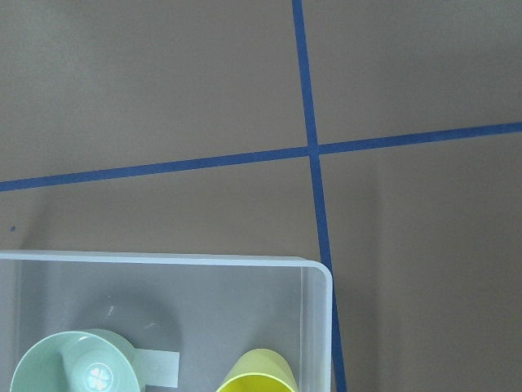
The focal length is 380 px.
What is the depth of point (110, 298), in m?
0.375
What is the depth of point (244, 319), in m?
0.366
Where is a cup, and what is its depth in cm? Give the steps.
Pixel: (91, 359)
Endpoints: (20, 360), (178, 360)
Apparent size = 178 - 20 = 158 px
True size ~ 14.0 cm
Depth = focal length * true size / apparent size = 380 * 14.0 / 158 = 33.7 cm
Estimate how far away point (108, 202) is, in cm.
37.9
